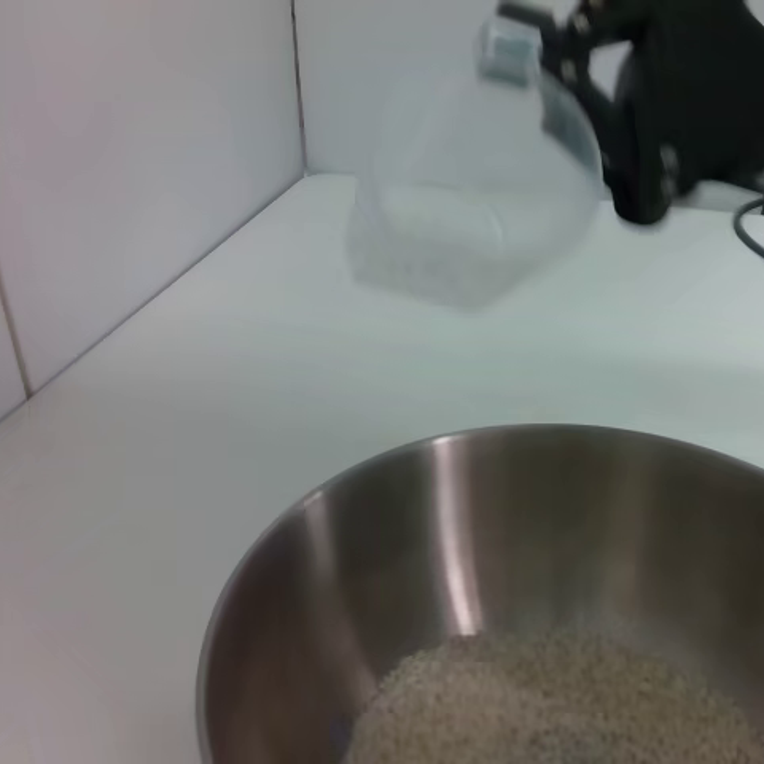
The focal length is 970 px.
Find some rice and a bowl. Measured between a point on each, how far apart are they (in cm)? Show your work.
Rice: at (564, 699), depth ≈ 36.4 cm
Bowl: at (511, 529), depth ≈ 38.5 cm
Gap across the image ≈ 6.3 cm
Depth gap = 38.5 − 36.4 = 2.1 cm
Distance = √(gap across the image² + depth gap²) = √(6.3² + 2.1²) = 6.6 cm
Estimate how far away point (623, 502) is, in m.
0.381
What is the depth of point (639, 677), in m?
0.371
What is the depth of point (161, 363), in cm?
58.9
